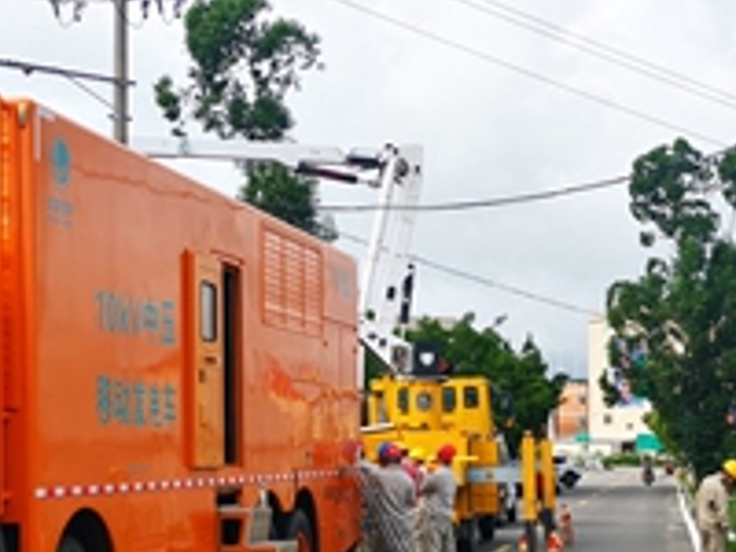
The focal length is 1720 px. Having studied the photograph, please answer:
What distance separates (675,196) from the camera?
49374 millimetres

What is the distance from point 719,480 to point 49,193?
11.0 metres

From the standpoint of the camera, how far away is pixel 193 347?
43.7 feet

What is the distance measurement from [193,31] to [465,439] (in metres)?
13.9

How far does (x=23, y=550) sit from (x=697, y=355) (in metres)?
39.9

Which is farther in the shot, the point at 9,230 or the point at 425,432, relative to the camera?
the point at 425,432

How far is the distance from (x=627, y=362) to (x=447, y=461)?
2801cm

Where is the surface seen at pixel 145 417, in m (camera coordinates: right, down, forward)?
(-1.58, 1.01, 12.09)

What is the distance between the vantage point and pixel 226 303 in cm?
1436

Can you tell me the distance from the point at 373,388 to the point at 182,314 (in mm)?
14443

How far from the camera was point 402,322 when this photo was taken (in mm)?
28174

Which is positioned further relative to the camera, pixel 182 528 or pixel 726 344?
pixel 726 344

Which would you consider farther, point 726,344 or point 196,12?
point 726,344

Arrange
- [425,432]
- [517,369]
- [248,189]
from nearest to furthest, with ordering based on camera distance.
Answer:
[425,432] → [248,189] → [517,369]

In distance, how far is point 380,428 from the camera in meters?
25.3

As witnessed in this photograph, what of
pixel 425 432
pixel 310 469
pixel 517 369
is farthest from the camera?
pixel 517 369

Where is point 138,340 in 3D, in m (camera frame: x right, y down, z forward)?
(-1.62, 0.45, 12.01)

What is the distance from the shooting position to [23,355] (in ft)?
33.1

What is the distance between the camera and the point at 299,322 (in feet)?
54.2

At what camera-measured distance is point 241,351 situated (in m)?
14.5

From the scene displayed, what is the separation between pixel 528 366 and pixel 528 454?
118 feet

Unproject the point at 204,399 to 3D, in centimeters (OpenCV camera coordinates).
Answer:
(-129, 97, 1350)

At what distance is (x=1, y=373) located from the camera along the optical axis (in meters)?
10.1
